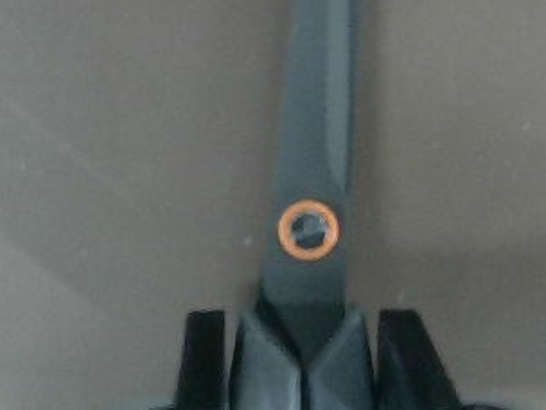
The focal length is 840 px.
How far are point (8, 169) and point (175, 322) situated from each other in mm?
45

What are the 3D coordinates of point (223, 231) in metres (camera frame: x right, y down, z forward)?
(-0.010, 0.005, 0.164)

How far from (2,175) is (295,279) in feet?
0.198

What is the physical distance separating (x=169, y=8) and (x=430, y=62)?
0.161 ft

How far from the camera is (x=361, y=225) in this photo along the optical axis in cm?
16.3

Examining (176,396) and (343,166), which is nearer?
(176,396)

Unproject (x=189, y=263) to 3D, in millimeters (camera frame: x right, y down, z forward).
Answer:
(-16, 11, 166)

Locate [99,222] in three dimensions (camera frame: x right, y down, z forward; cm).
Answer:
(-3.4, 0.3, 16.4)

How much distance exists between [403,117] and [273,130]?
0.080 feet

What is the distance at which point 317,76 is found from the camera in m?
0.150

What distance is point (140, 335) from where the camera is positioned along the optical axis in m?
0.169

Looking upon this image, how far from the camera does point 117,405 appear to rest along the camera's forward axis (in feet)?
0.567

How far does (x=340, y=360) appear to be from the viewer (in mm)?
152

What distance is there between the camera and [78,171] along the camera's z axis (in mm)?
162

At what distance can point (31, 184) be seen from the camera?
163mm

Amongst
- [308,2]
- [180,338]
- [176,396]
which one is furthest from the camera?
[180,338]

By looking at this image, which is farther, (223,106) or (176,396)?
(223,106)

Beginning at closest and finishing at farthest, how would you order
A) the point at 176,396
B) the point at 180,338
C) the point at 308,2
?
the point at 176,396 < the point at 308,2 < the point at 180,338

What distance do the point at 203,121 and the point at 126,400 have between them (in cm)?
6.0

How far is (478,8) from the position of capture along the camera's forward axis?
152mm

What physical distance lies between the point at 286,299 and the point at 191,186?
0.093ft

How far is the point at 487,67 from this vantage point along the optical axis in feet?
0.507

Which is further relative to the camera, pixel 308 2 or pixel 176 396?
pixel 308 2
